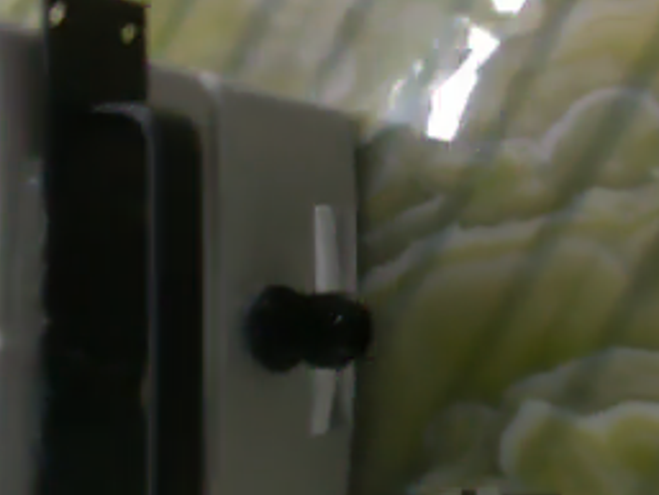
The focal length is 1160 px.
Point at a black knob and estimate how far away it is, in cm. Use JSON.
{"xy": [306, 327], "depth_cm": 37.2}
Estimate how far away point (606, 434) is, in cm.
41.4
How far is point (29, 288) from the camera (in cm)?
29.5
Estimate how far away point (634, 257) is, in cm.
41.4
